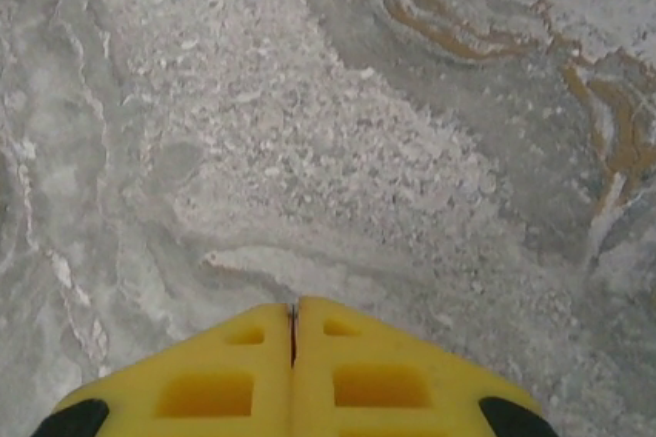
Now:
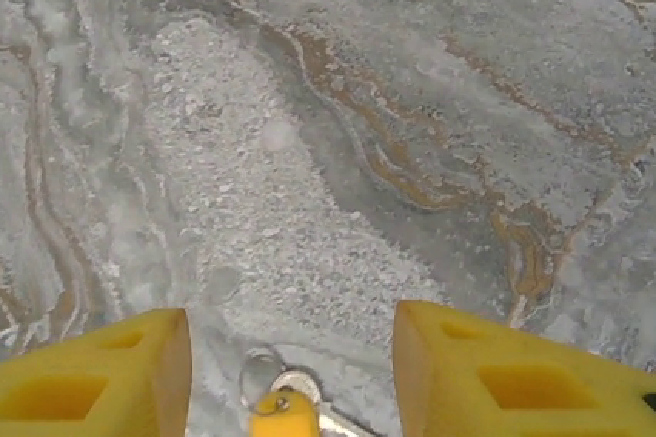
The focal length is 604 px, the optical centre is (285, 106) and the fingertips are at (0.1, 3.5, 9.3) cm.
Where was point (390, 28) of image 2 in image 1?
out of view
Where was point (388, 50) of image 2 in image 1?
out of view
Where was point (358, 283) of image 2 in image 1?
[369, 161]
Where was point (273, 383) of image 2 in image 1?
[239, 301]
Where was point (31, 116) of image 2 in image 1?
out of view
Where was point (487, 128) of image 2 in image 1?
out of view
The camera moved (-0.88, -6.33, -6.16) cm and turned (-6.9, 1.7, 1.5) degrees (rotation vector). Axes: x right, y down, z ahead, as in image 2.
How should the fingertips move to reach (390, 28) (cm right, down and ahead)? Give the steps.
Match in image 1: out of view, so can't triangulate
Depth: about 22.5 cm
Right of the camera = (x - centre x) * depth / focal length = (390 - 285) * 22.5 / 604 = 3.9 cm
Down from the camera = (y - centre y) * depth / focal length = (28 - 106) * 22.5 / 604 = -2.9 cm
Offset = (right, down, depth) - fingertips = (3.9, -2.9, 22.5) - (0.1, 3.5, 9.3) = (3.8, -6.4, 13.2) cm
Would the fingertips close on that exact spot? no
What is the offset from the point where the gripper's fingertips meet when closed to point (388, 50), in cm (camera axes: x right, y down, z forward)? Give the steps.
Match in image 1: out of view, so can't triangulate
Depth: about 22.2 cm
Right of the camera = (x - centre x) * depth / focal length = (388 - 285) * 22.2 / 604 = 3.8 cm
Down from the camera = (y - centre y) * depth / focal length = (50 - 106) * 22.2 / 604 = -2.1 cm
Offset = (right, down, depth) - fingertips = (3.8, -2.1, 22.2) - (0.1, 3.5, 9.3) = (3.7, -5.6, 12.9) cm
Would the fingertips close on that exact spot? no
